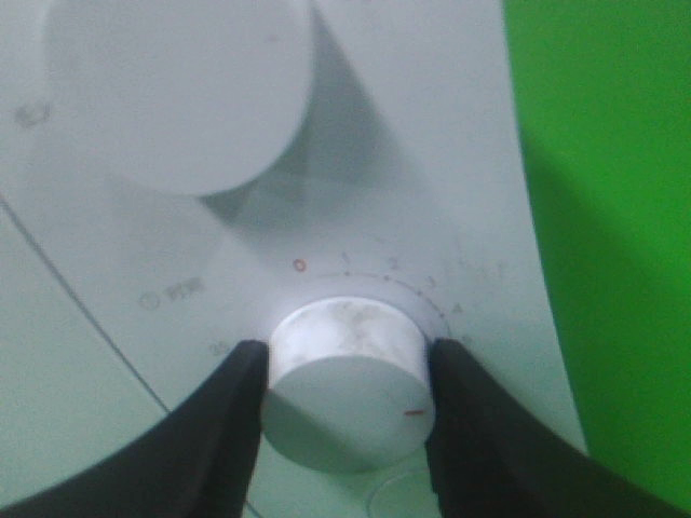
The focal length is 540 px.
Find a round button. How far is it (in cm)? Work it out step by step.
Position in the image: (186, 94)
Opposite edges: (54, 97), (309, 97)
Span in pixels = 309 - 54 = 255 px
True span ≈ 3.6 cm
Distance = focal length · true span / span in pixels = 540 · 3.6 / 255 = 7.6 cm
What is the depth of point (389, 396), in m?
0.107
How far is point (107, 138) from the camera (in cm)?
8.1
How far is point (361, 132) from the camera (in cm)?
9.8
